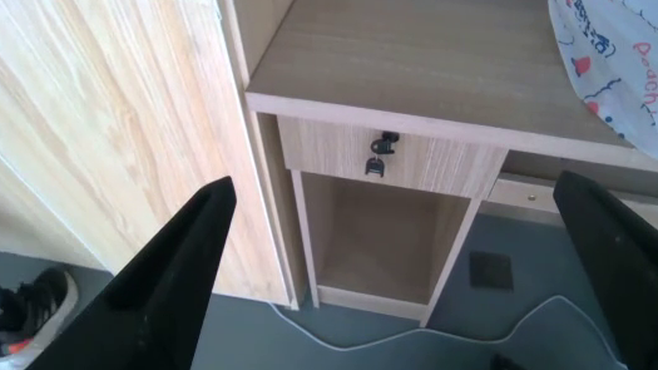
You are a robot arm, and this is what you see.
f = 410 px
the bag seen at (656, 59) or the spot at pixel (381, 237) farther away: The spot at pixel (381, 237)
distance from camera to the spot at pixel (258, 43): 52 centimeters
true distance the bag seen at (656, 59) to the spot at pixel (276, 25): 44 centimeters
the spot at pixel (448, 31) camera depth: 57 centimeters
